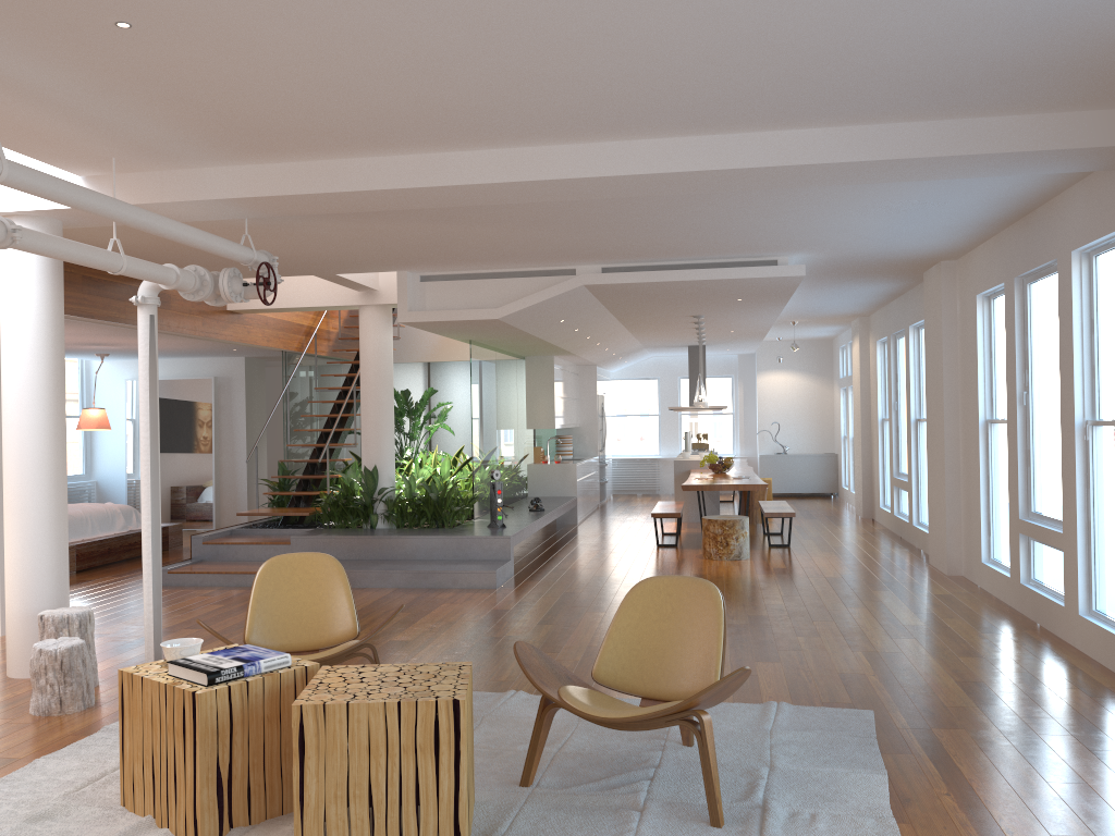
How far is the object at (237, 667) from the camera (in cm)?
349.4
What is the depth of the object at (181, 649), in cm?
361.4
